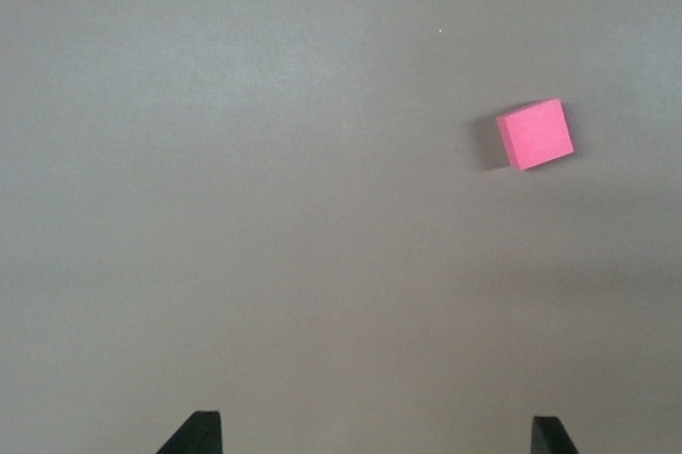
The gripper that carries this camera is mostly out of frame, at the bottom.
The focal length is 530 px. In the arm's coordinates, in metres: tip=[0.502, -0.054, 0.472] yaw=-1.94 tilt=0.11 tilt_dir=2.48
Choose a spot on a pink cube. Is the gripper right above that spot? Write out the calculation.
Pink cube: at (534, 131)
Where the gripper would land: (414, 221)
Error right in the image ≈ 0.128 m
Error up in the image ≈ 0.103 m
Image right, in the arm's axes = (cos(yaw), sin(yaw)) = (cos(-1.94), sin(-1.94)) = (-0.361, -0.933)
Image up, in the arm's axes = (-sin(yaw), cos(yaw)) = (0.933, -0.361)
Move = error right * image right + error up * image up = 0.128 * (-0.361, -0.933) + 0.103 * (0.933, -0.361) = (0.050, -0.157) m
New position = tip + move = (0.502, -0.054) + (0.050, -0.157) = (0.552, -0.211) m
Length of the move = sqrt(0.050^2 + (-0.157)^2) = 0.165 m
Lined up (within 0.02 m)? 0.165 >= 0.02, so no
